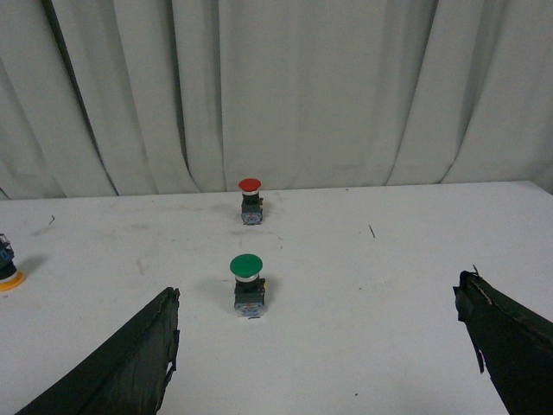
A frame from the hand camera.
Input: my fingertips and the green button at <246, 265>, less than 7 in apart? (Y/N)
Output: N
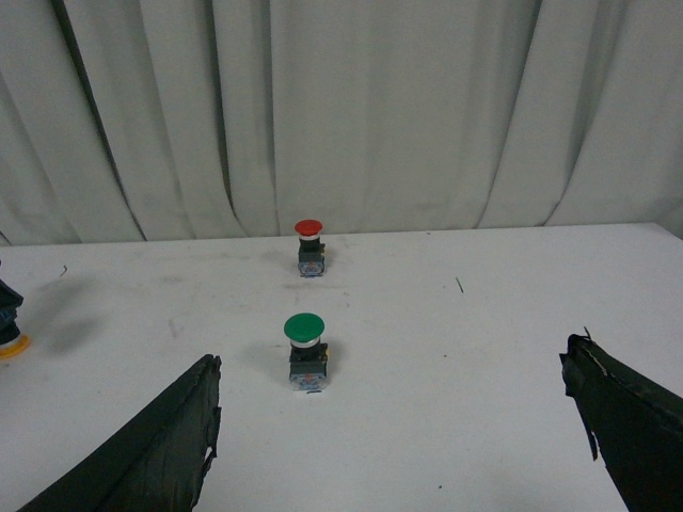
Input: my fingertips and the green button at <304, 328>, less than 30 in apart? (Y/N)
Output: Y
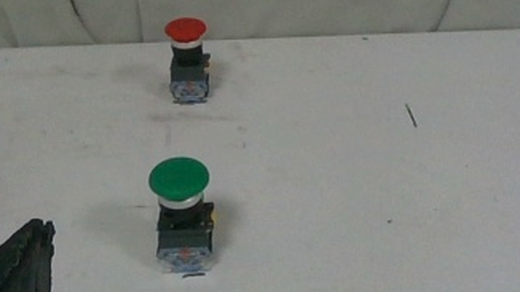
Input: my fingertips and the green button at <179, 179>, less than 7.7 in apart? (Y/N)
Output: N
